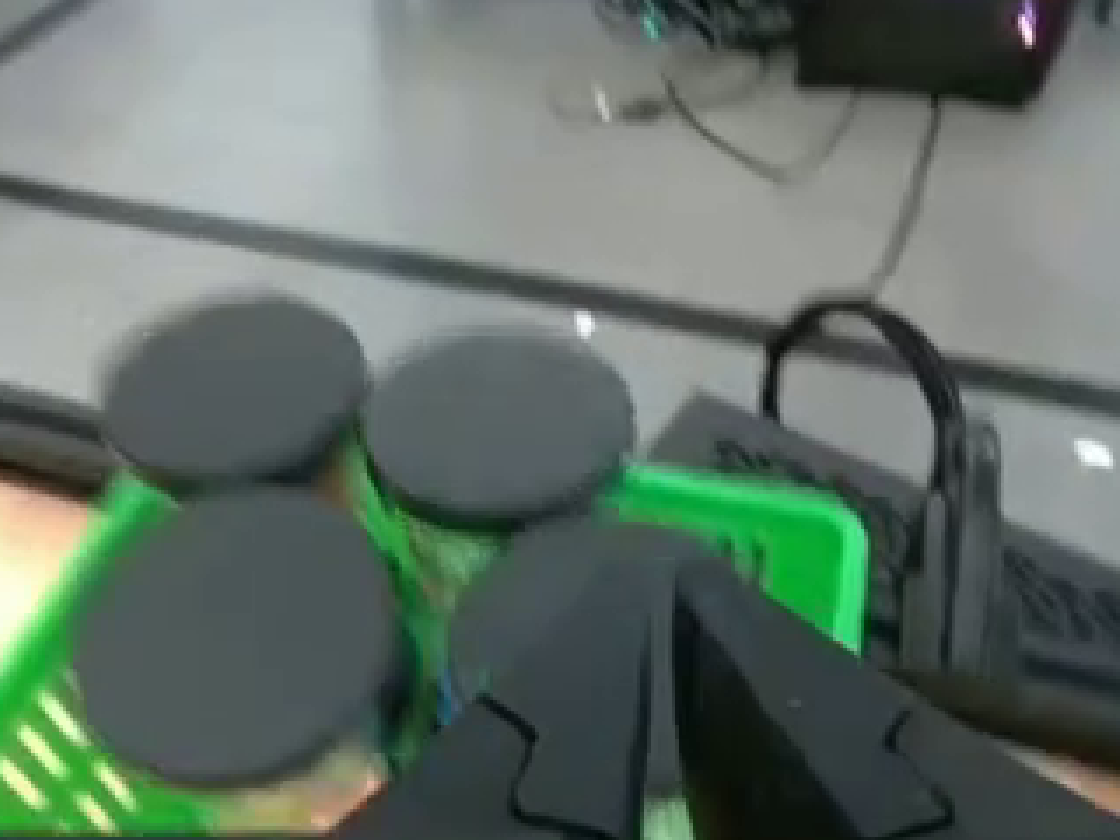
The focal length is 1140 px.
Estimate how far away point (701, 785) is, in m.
0.09
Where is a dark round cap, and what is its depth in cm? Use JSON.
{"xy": [502, 418], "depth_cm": 19.6}
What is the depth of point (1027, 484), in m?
1.47
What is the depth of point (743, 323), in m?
1.70
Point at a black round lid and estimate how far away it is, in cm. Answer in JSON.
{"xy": [236, 624], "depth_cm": 16.3}
